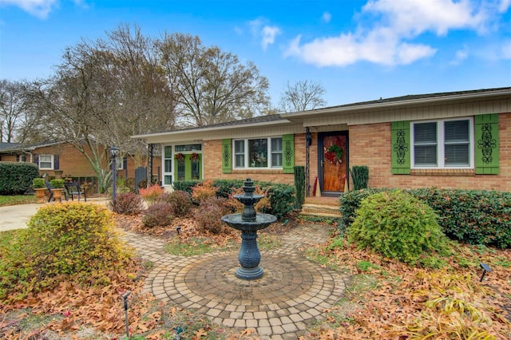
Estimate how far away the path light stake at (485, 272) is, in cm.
342.8
